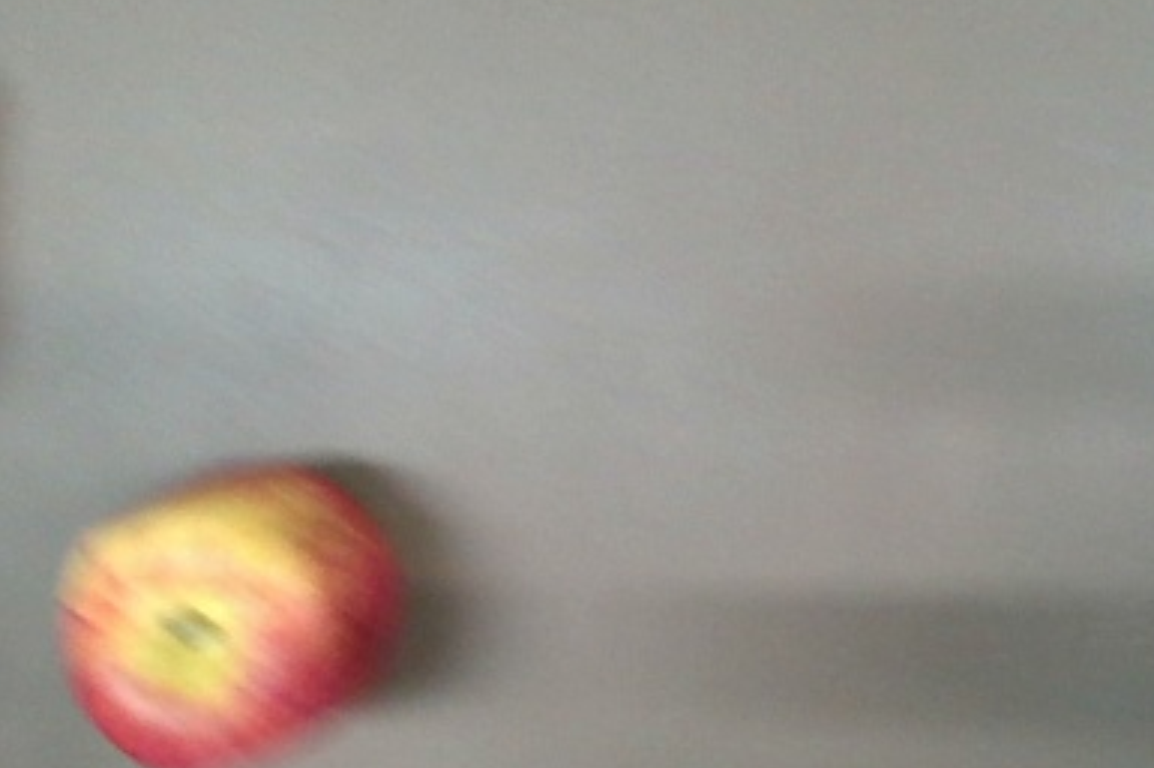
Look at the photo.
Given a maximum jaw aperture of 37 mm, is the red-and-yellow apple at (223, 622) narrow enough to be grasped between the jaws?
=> no
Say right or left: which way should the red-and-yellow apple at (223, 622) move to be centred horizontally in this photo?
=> right
